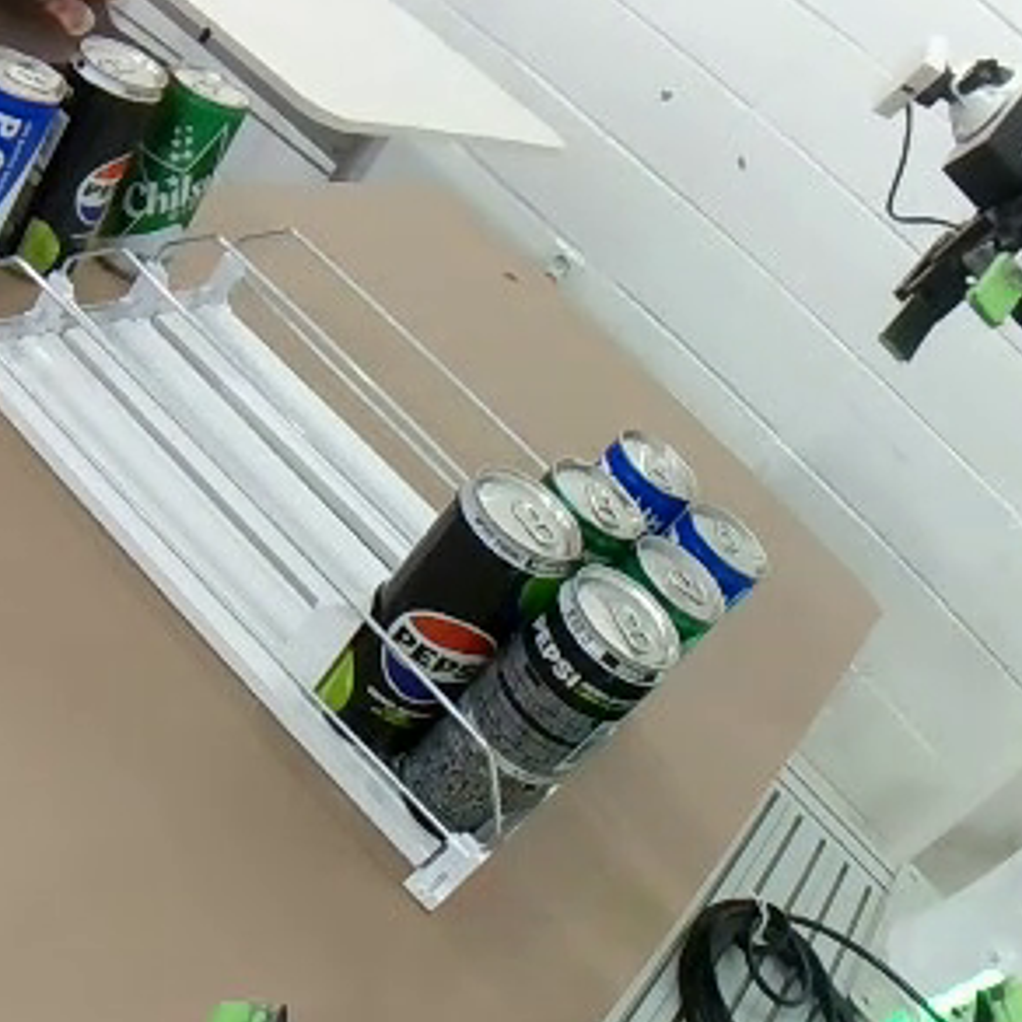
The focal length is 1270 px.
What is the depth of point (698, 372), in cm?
203.7
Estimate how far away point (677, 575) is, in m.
0.565
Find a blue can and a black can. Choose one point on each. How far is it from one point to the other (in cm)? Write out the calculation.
Blue can: at (736, 558), depth ≈ 62.3 cm
Black can: at (113, 96), depth ≈ 61.9 cm
Offset in the image plane ≈ 40.6 cm
Depth offset = 62.3 - 61.9 = 0.4 cm
Distance = sqrt(offset in the image plane^2 + depth offset^2) = sqrt(40.6^2 + 0.4^2) = 40.6 cm
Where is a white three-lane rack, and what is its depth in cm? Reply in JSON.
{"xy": [201, 400], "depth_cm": 69.7}
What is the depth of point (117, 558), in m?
0.580
